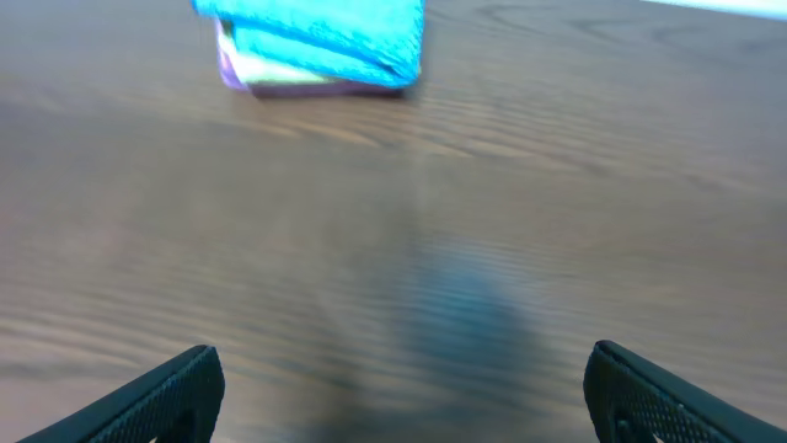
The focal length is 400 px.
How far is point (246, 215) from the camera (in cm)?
25.3
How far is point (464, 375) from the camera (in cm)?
20.3
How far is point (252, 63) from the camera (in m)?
0.290
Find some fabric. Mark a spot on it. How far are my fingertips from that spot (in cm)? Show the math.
Where the fingertips would meet: at (392, 363), depth ≈ 9.5 cm
Fabric: at (342, 38), depth ≈ 27.8 cm
Ahead = object depth - fingertip depth = 27.8 - 9.5 = 18.3 cm
Right of the fingertips ≈ -3.6 cm
Down from the fingertips ≈ -16.2 cm
Distance = √(ahead² + right² + down²) = √(18.3² + (-3.6)² + (-16.2)²) = 24.7 cm
